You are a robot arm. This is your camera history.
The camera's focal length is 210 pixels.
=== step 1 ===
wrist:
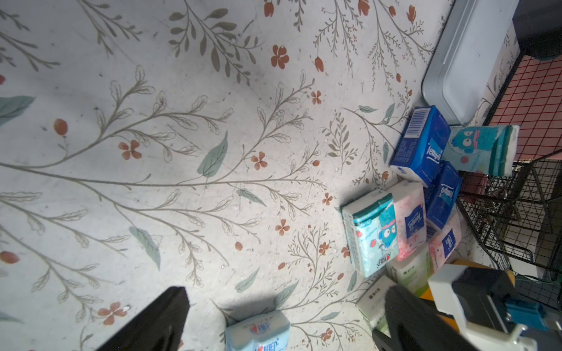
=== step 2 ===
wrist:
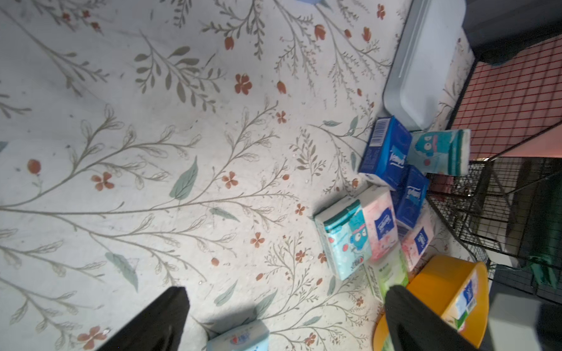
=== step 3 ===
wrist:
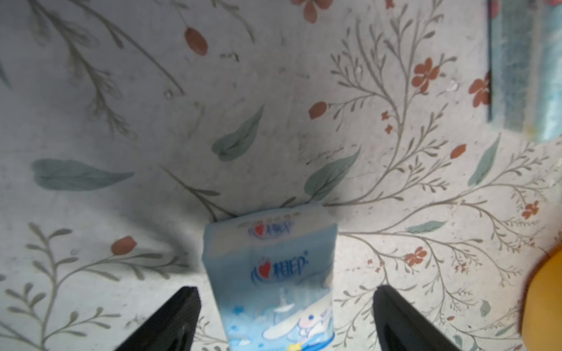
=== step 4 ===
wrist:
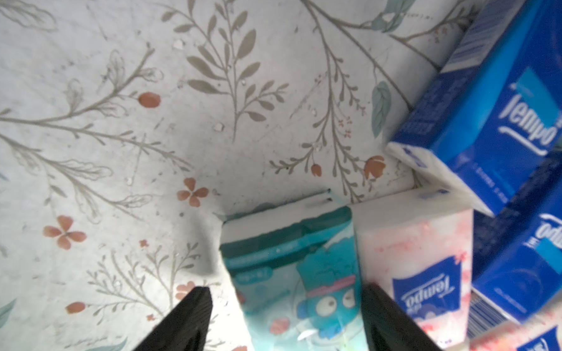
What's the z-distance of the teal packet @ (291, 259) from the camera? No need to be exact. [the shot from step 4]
about 8 centimeters
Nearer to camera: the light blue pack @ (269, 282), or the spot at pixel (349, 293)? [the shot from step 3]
the light blue pack @ (269, 282)
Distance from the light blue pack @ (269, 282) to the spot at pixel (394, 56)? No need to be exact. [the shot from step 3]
about 10 centimeters
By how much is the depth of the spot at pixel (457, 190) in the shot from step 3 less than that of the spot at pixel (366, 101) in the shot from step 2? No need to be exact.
15 centimeters
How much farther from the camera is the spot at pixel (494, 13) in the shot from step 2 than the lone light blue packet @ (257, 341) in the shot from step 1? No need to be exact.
20 centimeters
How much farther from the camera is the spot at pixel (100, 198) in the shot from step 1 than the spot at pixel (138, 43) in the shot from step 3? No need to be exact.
6 centimeters
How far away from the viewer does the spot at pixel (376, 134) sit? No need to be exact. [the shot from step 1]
about 23 centimeters
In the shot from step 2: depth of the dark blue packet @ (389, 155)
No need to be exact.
about 25 centimeters
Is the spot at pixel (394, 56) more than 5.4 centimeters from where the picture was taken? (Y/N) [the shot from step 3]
Y
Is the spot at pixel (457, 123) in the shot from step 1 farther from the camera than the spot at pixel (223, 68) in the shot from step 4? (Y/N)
Y
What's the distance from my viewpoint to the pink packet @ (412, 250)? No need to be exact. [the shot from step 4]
about 9 centimeters
